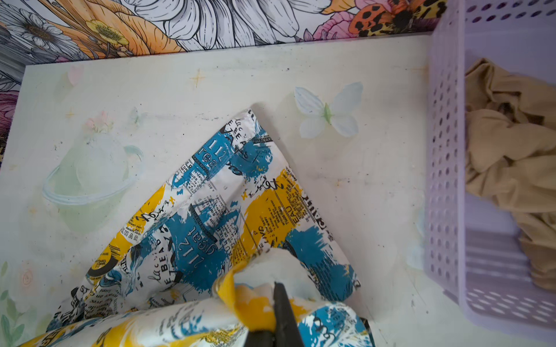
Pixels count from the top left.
1. Tell which is farther away: the surface at x=192, y=66 or the surface at x=423, y=313.
The more distant is the surface at x=192, y=66.
2. What's the spatial distance between the surface at x=69, y=200 and the surface at x=42, y=129 in inches?
Straight line: 7.9 inches.
3. Which one is more distant from the lens: the surface at x=349, y=107 or the surface at x=69, y=200?
It would be the surface at x=69, y=200.
4. For the log: distance between the surface at x=349, y=107 and the surface at x=256, y=197 in inches?
Looks like 7.7 inches.
5. What is the direct line distance between the surface at x=284, y=294 and the surface at x=423, y=313 in inches?
The distance is about 10.6 inches.
